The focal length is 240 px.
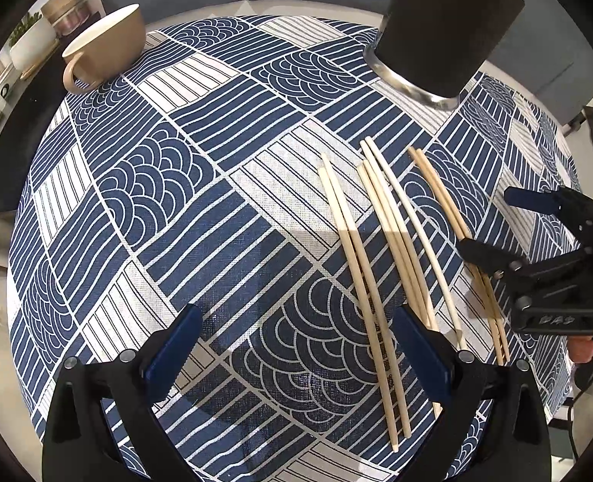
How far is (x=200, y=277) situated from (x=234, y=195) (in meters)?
0.05

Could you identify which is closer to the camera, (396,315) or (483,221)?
(396,315)

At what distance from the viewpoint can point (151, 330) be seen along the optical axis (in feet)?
0.35

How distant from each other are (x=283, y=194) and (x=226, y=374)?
104mm

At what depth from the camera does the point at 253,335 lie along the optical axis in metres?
0.11

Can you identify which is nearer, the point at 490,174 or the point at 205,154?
the point at 205,154

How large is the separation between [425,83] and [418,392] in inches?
9.65

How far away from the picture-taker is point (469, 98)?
189mm

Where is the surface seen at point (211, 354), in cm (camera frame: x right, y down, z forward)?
(-4.4, 5.9, 10.7)

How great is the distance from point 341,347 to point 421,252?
0.245 feet

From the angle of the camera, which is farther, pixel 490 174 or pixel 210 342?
pixel 490 174

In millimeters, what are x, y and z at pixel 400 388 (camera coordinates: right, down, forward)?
(62, 88, 110)

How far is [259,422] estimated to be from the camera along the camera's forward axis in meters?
0.10

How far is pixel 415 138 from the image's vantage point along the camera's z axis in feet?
0.51

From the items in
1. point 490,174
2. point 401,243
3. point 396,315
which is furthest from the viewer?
point 490,174

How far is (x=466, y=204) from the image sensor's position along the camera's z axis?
14.7 cm

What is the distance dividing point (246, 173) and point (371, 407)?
15.7 centimetres

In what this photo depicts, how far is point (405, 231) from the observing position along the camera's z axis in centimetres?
13.1

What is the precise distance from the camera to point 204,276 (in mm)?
117

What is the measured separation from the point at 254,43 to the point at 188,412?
30.4cm

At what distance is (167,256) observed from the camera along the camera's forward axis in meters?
0.12

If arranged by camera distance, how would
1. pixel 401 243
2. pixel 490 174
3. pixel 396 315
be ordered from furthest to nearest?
pixel 490 174 > pixel 401 243 > pixel 396 315

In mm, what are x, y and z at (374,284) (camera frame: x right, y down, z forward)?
(43, 24, 123)
